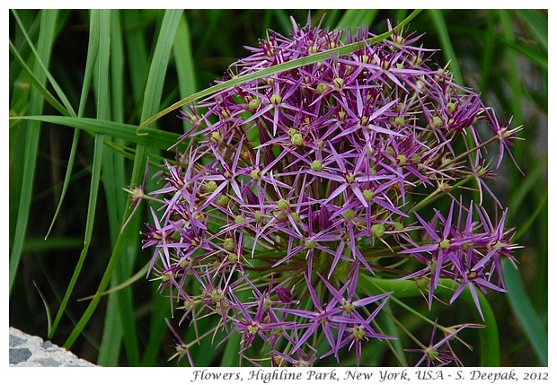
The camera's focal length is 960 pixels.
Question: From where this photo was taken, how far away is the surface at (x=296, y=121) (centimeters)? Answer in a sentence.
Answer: The surface at (x=296, y=121) sits about 38.6 cm away.

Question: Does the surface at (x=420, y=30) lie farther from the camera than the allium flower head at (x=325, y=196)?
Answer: Yep

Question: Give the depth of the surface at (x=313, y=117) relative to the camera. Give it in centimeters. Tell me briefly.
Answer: 38.6 cm from the camera.

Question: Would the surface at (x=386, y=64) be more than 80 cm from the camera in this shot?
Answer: Nope

